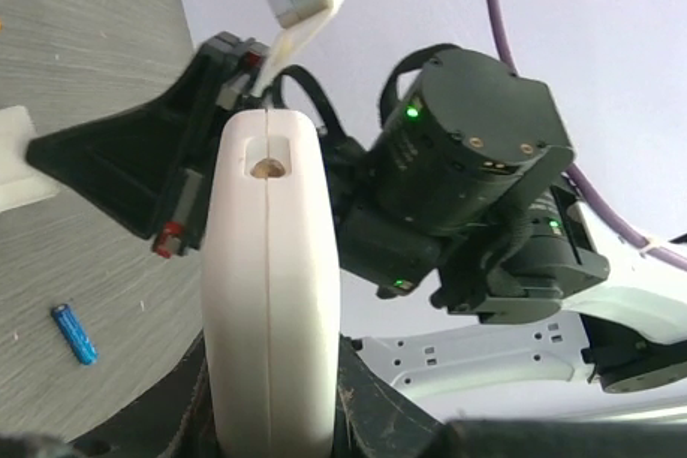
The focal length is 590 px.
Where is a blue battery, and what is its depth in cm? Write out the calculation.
Location: (68, 324)
Edge pixels: (58, 306), (92, 363)
Size in the image = sqrt((92 - 58)^2 + (363 - 306)^2) = 66 px
Actual size: about 4.2 cm
Depth = focal length * actual size / size in the image = 590 * 4.2 / 66 = 37.5 cm
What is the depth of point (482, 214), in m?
0.27
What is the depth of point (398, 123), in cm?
22.7
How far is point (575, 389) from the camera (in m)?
0.82
